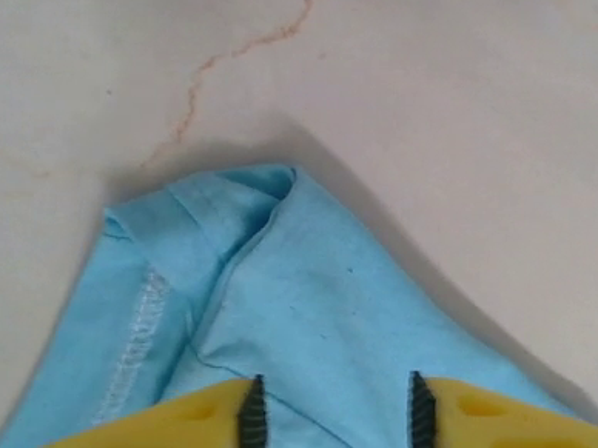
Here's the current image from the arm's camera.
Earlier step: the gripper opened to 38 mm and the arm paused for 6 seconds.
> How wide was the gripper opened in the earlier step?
38 mm
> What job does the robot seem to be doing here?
Handling or folding cloth
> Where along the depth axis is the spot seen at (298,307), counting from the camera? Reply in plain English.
In camera coordinates, the spot seen at (298,307) has a depth of 17 cm.
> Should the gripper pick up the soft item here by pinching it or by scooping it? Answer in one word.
Pinching
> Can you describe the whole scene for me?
A piece of light blue fabric with folds and seams lies on a pale, off-white surface. A thin brownish line, like a crack or stain, runs across the surface above it. Two yellow gripper fingers with dark tips reach in from the bottom edge.
